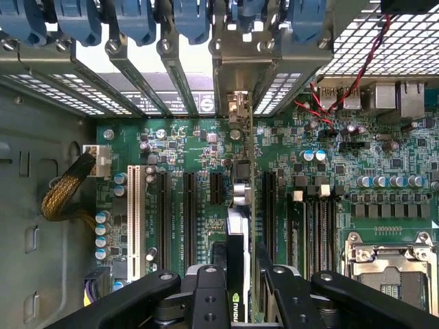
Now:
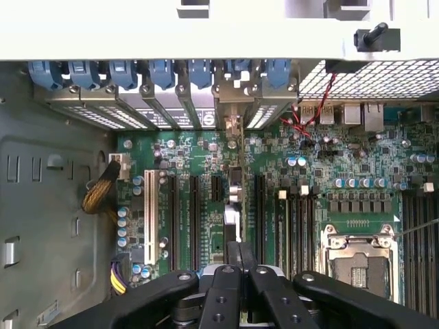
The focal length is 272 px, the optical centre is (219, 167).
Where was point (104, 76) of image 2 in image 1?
[55, 26]
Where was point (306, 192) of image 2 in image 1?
[328, 193]
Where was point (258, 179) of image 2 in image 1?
[267, 177]
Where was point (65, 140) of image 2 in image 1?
[15, 124]
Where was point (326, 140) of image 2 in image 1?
[350, 129]
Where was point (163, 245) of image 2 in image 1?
[151, 257]
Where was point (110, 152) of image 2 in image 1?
[86, 143]
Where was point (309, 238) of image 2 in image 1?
[328, 248]
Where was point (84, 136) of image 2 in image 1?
[47, 122]
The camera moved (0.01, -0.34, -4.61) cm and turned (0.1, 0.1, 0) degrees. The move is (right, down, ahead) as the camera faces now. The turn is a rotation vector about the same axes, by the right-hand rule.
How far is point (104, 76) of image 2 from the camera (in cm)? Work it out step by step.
Match in image 1: (55, 26)
Lens distortion: small
With the camera's turn undone = (55, 26) rotated by (-0.1, -0.1, 0) degrees = (55, 26)
Parallax in y = 26 - 76 = -50 px
Pixels from centre = 26 - 167 = -141 px
Depth = (focal length * move down - pixels from centre * move ahead) / parallax = (272 * (-0.34) - (-141) * (-4.61)) / (-50) = (-92.48 - 650.01) / (-50) = -742.49 / (-50) = 14.8 cm
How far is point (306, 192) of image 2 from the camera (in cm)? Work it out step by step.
Match in image 1: (328, 193)
Lens distortion: small
With the camera's turn undone = (328, 193) rotated by (-0.1, -0.1, 0) degrees = (327, 193)
Parallax in x = 327 - 306 = 21 px
Pixels from centre = 327 - 219 = 108 px
Depth = (focal length * move right - pixels from centre * move ahead) / parallax = (272 * 0.01 - 108 * (-4.61)) / 21 = (2.72 - (-497.88)) / 21 = 500.6 / 21 = 23.8 cm
